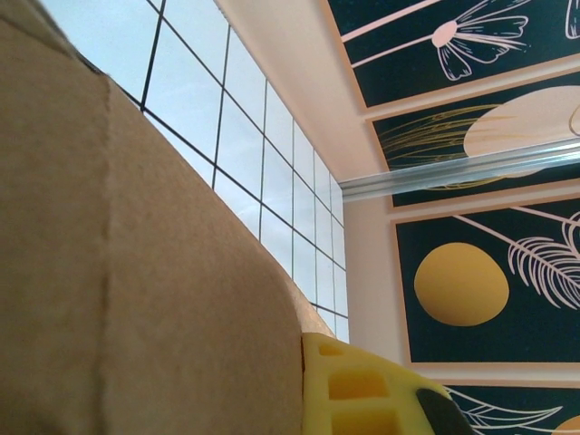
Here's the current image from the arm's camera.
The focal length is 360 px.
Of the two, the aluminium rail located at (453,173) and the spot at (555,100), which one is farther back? aluminium rail located at (453,173)
